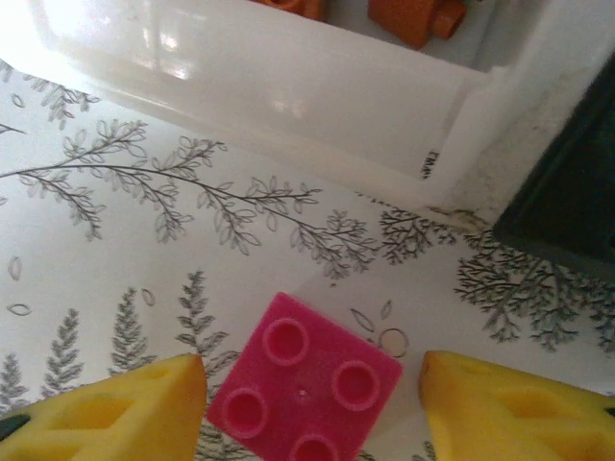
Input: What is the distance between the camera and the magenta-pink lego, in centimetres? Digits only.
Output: 7.7
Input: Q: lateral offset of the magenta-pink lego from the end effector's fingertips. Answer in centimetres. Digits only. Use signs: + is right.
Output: -0.2
